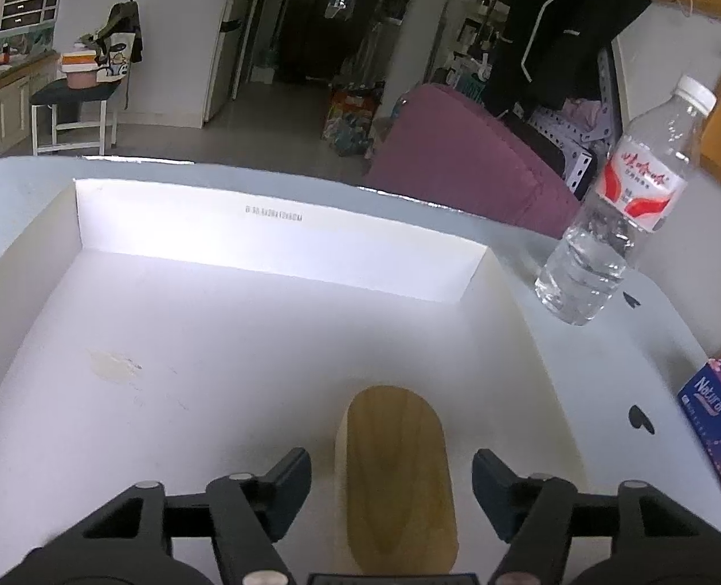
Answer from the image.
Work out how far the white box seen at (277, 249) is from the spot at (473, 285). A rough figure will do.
Approximately 13 cm.
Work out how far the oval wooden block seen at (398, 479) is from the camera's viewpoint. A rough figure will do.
Approximately 15 cm.
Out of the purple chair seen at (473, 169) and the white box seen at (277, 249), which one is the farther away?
The purple chair.
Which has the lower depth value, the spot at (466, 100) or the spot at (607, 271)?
The spot at (607, 271).
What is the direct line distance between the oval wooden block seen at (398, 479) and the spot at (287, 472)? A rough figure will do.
Approximately 6 cm.
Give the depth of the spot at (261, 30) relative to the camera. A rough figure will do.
Approximately 321 cm.
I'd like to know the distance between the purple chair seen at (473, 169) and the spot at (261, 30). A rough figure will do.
Approximately 344 cm.
